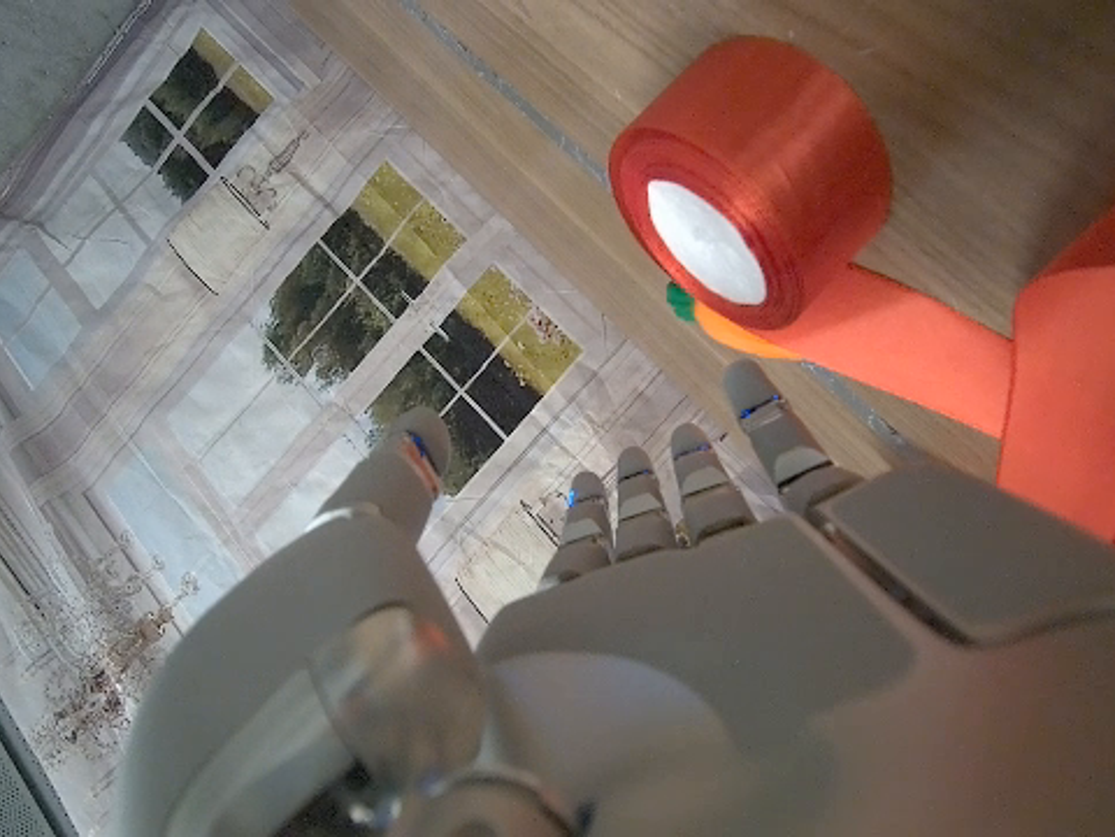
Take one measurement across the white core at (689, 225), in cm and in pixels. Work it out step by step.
Physical size: about 5.9 cm
Edges: (649, 185), (764, 300)
Size in the image = sqrt((764 - 649)^2 + (300 - 185)^2) = 163 px
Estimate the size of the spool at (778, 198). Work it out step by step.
Physical size: about 8.0 cm
Edges: (667, 87), (843, 263)
Size in the image = sqrt((843 - 667)^2 + (263 - 87)^2) = 249 px
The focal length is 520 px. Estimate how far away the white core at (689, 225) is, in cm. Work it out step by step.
Distance = focal length * physical size / size in the image = 520 * 5.9 / 163 = 18.8 cm
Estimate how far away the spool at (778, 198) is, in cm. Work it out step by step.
Distance = focal length * physical size / size in the image = 520 * 8.0 / 249 = 16.7 cm
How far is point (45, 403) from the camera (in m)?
0.702
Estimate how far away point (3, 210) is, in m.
0.763
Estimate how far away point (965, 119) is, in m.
0.135
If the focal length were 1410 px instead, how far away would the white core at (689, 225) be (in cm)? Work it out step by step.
Distance = focal length * physical size / size in the image = 1410 * 5.9 / 163 = 51.0 cm
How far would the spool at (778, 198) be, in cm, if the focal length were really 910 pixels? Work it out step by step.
Distance = focal length * physical size / size in the image = 910 * 8.0 / 249 = 29.2 cm
